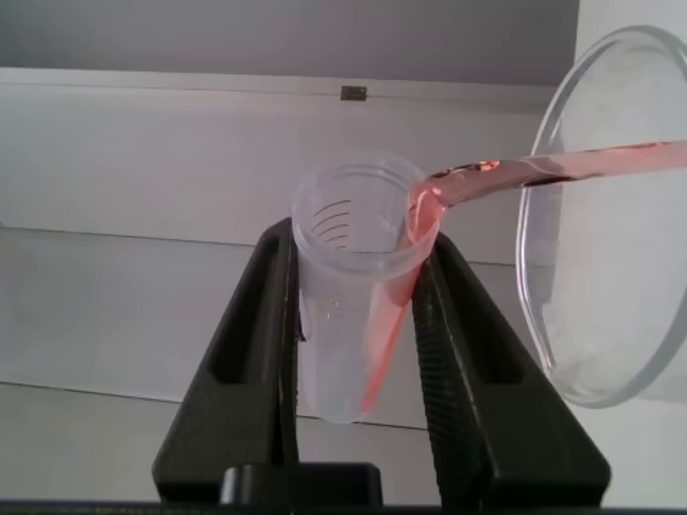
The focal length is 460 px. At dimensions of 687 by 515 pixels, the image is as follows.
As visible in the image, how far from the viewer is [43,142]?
91.0 centimetres

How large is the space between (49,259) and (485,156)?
1089mm

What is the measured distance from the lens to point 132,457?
111.3 cm

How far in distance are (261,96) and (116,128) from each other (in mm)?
304

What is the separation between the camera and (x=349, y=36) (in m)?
0.952

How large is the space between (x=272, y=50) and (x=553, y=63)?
0.582 metres

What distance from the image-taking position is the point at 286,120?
83.0 centimetres

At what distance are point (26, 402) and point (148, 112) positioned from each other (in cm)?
86.1

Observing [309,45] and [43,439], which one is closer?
[309,45]

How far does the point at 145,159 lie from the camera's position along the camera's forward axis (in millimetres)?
928

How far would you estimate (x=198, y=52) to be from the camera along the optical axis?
0.993 m

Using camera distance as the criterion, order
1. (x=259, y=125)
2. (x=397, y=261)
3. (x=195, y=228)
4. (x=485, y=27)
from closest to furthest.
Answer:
1. (x=397, y=261)
2. (x=259, y=125)
3. (x=485, y=27)
4. (x=195, y=228)

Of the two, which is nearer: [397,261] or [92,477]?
[397,261]

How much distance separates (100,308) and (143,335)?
0.137 metres

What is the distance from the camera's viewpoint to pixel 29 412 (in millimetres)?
1143

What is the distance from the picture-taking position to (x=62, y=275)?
1.154 metres

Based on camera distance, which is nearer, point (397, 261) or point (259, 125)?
point (397, 261)

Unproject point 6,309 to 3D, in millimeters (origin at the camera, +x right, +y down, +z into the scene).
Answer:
(-906, 141, 1170)

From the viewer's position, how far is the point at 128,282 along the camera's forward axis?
1.140m

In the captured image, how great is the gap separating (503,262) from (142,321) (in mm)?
882

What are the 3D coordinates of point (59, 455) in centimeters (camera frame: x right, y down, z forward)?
(-72.6, 50.8, 112.3)

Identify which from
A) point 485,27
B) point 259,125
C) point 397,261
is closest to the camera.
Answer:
point 397,261

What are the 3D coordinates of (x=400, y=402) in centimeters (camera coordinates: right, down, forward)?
(13.0, 33.8, 108.9)
